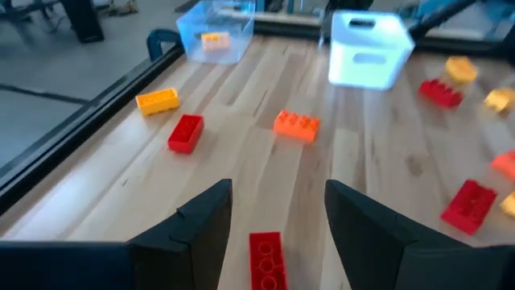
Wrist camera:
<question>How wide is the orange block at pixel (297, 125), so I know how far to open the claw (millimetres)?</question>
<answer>Around 36 millimetres, I'd say.</answer>
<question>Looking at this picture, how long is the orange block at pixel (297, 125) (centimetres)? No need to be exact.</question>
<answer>Roughly 7 centimetres.</answer>
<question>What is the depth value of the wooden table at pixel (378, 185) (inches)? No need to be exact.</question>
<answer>13 inches from the camera.</answer>
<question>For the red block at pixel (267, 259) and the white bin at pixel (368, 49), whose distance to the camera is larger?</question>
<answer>I think the white bin.</answer>
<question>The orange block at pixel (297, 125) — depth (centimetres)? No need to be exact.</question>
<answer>The orange block at pixel (297, 125) sits about 39 centimetres away.</answer>
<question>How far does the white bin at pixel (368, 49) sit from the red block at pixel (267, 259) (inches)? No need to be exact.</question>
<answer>roughly 15 inches</answer>
